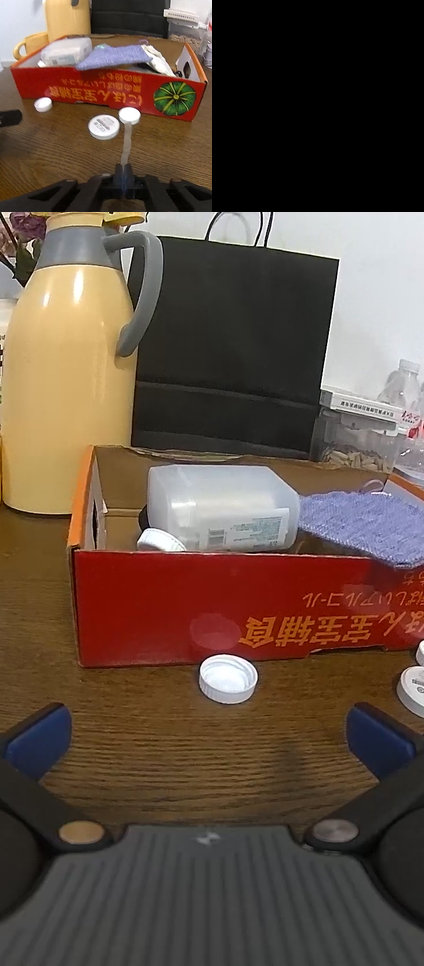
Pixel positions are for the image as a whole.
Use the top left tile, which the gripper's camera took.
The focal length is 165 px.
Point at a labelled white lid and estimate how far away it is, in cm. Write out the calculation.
Position in the image: (103, 126)
Edge pixels: (87, 127), (119, 127)
Size in pixels = 119 − 87 = 32 px
Actual size ≈ 4.2 cm
Depth = focal length × actual size / size in pixels = 165 × 4.2 / 32 = 21.7 cm
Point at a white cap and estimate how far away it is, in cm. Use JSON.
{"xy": [43, 105], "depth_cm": 25.1}
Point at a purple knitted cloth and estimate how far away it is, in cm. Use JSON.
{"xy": [115, 56], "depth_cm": 21.0}
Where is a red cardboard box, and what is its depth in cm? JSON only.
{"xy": [100, 93], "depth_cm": 23.8}
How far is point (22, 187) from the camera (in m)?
0.156
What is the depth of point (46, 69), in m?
0.222
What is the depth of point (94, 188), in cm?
8.0
